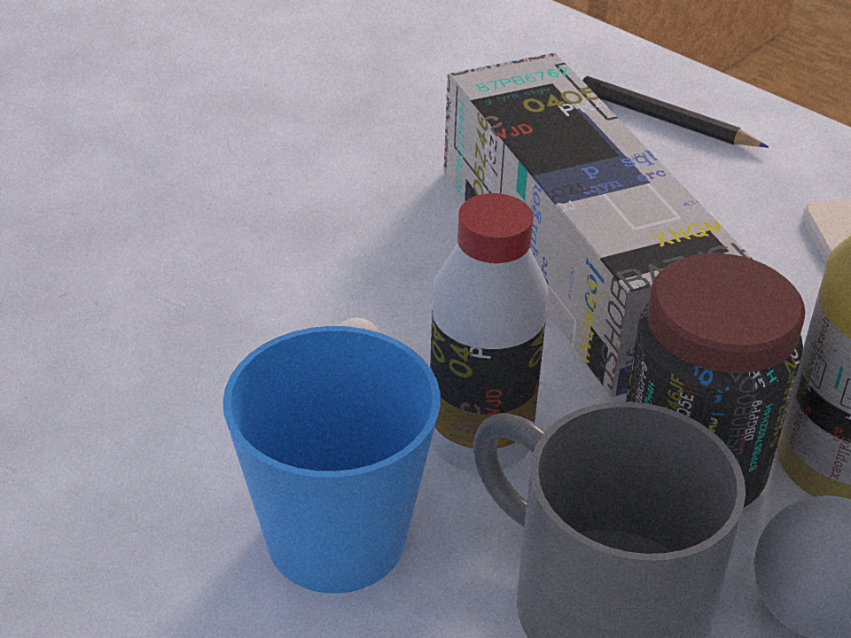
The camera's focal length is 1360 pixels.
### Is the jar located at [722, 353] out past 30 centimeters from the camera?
yes

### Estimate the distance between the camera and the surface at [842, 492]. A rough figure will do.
roughly 59 centimeters

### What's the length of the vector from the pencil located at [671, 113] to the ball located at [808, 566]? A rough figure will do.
roughly 38 centimeters

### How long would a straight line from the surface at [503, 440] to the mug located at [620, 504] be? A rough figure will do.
roughly 6 centimeters

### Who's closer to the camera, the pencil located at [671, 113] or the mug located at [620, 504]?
the mug

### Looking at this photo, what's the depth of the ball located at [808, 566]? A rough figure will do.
roughly 51 centimeters

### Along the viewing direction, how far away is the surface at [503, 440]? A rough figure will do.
roughly 60 centimeters

